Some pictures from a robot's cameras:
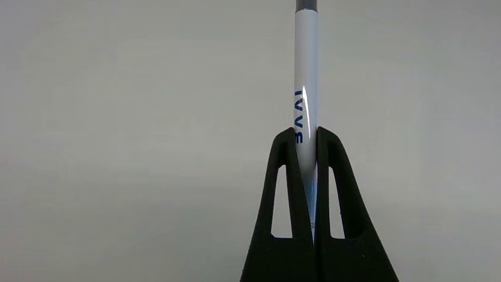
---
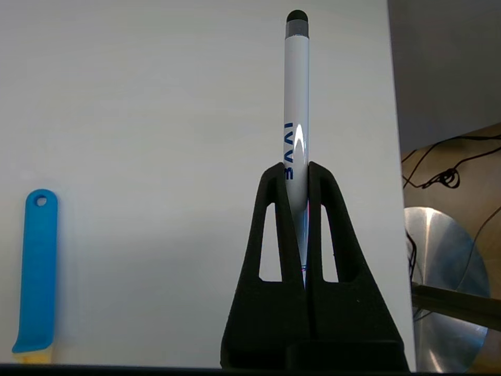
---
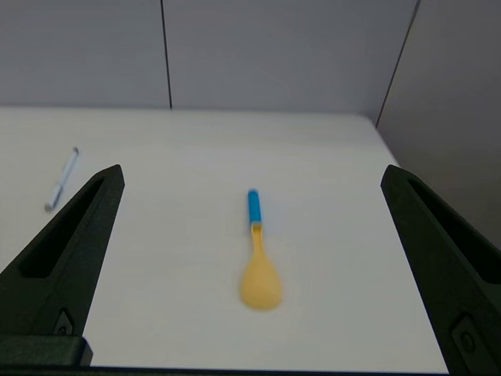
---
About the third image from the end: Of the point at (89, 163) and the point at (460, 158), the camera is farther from the point at (89, 163).
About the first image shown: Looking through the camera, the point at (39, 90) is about 12.0 inches away.
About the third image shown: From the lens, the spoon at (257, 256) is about 15.0 inches away.
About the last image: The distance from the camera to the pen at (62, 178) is 18.5 inches.
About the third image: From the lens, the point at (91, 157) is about 20.6 inches away.
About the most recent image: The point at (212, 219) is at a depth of 16.9 inches.
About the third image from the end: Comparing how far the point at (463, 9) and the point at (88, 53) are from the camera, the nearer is the point at (463, 9).
